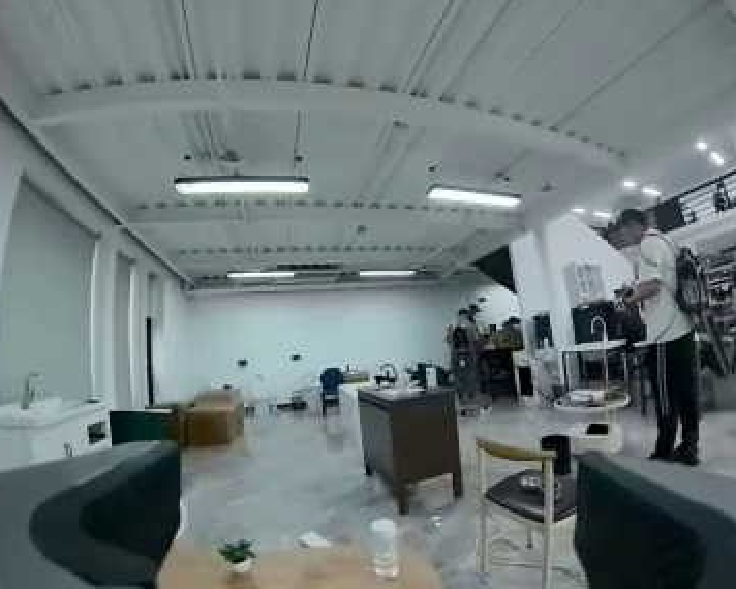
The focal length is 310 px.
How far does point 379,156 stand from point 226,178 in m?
1.424

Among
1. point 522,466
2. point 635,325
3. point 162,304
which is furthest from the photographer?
point 162,304

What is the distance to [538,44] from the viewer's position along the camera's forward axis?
159.6cm

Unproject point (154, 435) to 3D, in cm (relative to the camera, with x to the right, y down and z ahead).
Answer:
(-204.8, 133.8, 248.5)

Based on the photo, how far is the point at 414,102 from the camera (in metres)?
2.082

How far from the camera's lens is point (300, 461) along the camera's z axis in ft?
9.436

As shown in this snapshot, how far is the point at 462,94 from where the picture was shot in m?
2.096

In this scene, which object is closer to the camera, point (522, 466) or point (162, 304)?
point (522, 466)

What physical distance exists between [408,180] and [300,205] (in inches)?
52.44

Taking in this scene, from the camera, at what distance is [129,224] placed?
3.077 m

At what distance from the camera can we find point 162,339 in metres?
4.276

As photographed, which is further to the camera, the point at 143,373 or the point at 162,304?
the point at 162,304

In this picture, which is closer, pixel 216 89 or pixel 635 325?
pixel 216 89

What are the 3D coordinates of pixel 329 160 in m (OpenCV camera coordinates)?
(-0.368, -1.290, 2.844)

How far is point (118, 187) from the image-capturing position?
2.631 meters

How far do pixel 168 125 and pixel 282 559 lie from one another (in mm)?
2795

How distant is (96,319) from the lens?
9.077 ft

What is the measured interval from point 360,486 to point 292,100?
2842mm

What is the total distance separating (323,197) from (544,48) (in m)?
2.642

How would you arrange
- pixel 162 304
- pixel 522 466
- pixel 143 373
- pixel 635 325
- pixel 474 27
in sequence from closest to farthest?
pixel 474 27
pixel 522 466
pixel 635 325
pixel 143 373
pixel 162 304

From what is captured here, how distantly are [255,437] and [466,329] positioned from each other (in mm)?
3370

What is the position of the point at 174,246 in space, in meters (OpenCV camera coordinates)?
(-2.925, -0.726, 4.263)

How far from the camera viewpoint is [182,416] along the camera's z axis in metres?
3.490
